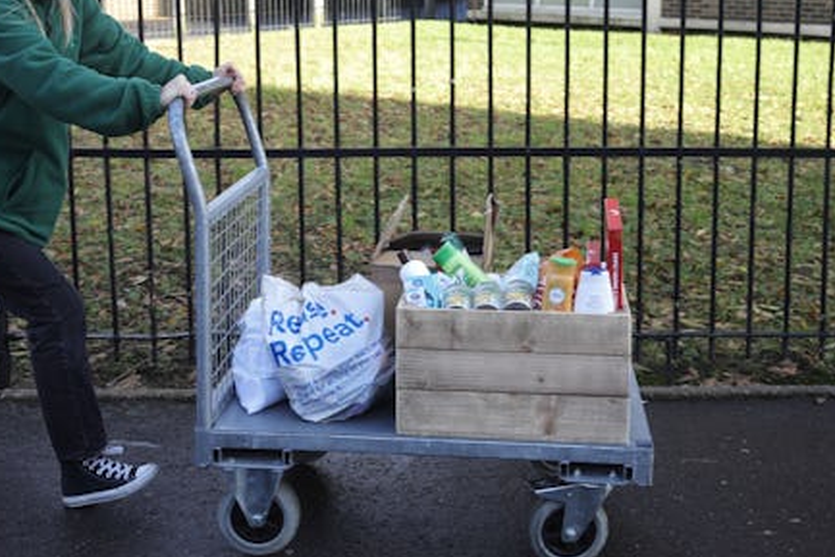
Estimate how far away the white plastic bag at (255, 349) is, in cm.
346.1
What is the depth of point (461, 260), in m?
3.559
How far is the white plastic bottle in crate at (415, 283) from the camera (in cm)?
335.5
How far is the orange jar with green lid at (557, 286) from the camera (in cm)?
332.2
